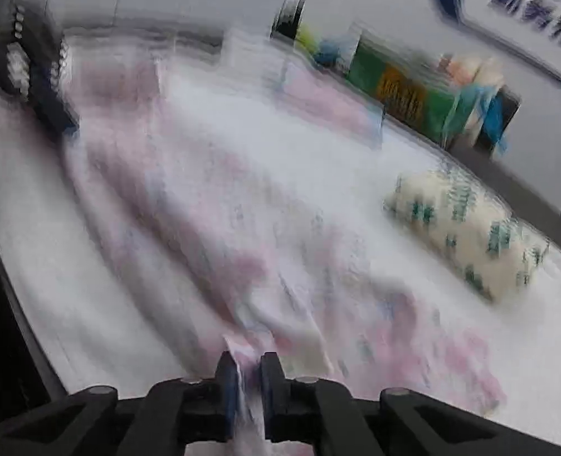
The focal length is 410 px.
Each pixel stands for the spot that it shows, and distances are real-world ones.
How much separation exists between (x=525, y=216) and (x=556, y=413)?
1.737 ft

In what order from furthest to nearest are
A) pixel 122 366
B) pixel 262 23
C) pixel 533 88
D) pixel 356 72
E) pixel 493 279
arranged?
1. pixel 262 23
2. pixel 533 88
3. pixel 356 72
4. pixel 493 279
5. pixel 122 366

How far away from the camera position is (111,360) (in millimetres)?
162

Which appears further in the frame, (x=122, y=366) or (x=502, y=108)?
(x=502, y=108)

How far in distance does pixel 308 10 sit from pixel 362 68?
7.160 feet

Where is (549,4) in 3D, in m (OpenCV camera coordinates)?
(1.692, -1.422, 1.917)

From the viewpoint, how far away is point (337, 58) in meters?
1.006

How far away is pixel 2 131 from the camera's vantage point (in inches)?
11.88

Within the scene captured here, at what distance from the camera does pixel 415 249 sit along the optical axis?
0.397 meters

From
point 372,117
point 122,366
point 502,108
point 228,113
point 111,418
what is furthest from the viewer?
point 502,108

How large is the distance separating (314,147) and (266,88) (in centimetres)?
20.8

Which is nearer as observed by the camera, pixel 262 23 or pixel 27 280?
pixel 27 280

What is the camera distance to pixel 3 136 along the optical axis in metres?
0.296

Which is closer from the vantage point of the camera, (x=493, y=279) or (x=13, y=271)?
(x=13, y=271)

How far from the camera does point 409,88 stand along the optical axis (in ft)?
2.665

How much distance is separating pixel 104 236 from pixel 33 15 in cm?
20.8

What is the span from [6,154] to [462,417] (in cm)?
34.6

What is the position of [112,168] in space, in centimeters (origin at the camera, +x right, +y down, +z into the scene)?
(-12.1, -4.5, 28.3)

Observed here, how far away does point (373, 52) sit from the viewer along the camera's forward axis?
854mm

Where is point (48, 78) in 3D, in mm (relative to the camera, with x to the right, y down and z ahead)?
(-163, -111, 251)

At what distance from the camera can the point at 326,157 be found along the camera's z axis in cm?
50.6

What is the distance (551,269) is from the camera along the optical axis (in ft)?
1.754

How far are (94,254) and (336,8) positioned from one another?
316.4 centimetres
